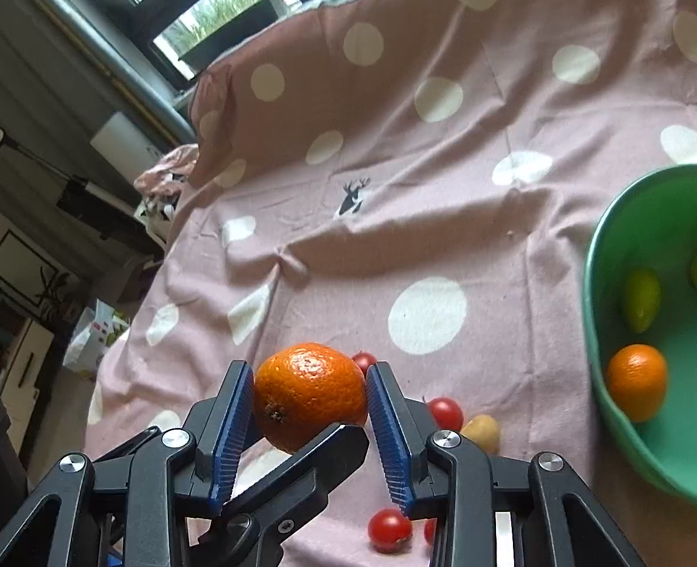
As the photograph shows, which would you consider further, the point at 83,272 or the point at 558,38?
the point at 83,272

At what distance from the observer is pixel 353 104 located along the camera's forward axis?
517 mm

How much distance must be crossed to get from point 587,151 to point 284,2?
116.7 centimetres

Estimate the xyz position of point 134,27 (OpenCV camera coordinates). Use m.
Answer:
(-0.784, -0.985, 0.928)

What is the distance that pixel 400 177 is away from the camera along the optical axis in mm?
376

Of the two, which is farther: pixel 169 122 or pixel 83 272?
pixel 83 272

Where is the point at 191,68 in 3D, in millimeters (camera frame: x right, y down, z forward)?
(-611, -876, 1166)

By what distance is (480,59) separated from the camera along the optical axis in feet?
1.285

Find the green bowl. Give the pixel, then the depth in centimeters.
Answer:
(592, 287), 15.8 centimeters

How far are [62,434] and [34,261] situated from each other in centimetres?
118.8

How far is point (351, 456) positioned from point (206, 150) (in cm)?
67.6

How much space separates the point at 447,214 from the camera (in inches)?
11.98

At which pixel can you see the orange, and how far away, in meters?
(309, 393), 0.111 meters

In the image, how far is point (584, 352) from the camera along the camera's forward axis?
0.179 metres

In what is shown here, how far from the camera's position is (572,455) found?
0.501 feet

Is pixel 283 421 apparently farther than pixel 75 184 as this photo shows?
No

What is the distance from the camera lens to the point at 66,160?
1178mm

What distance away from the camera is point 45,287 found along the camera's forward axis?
5.649 ft

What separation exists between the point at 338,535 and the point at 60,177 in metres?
1.561
